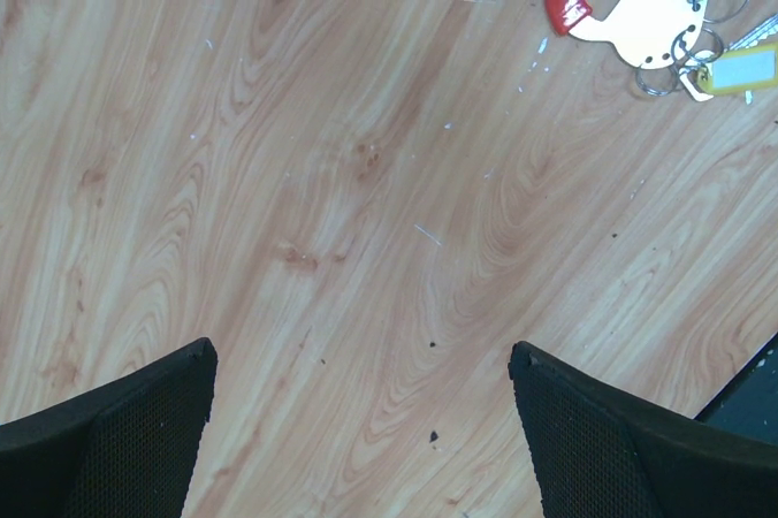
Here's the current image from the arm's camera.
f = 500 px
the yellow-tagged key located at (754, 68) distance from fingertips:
28 centimetres.
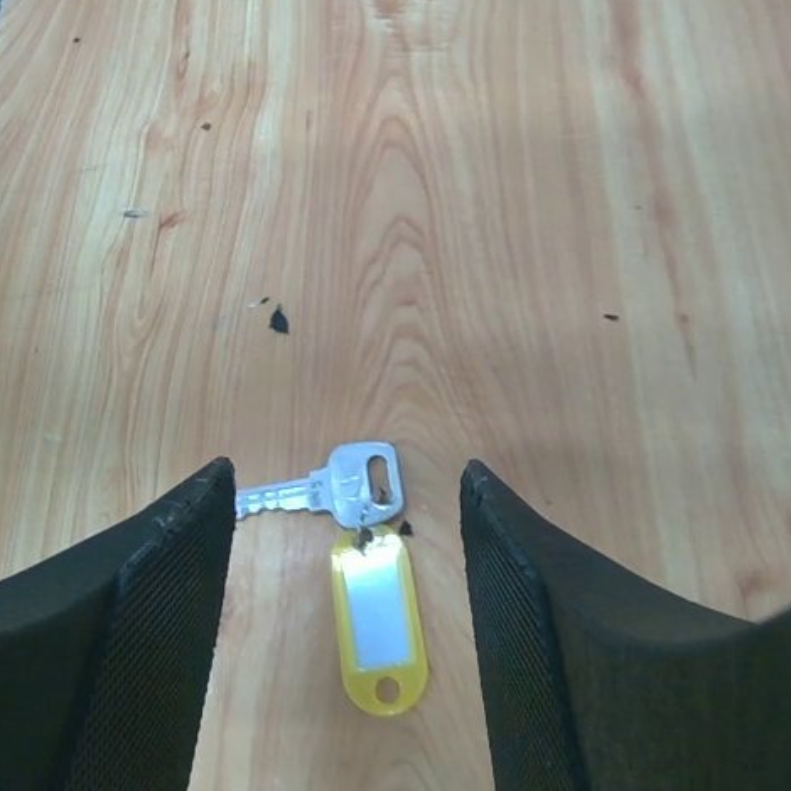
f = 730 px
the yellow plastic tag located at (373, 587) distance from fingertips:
6 centimetres.
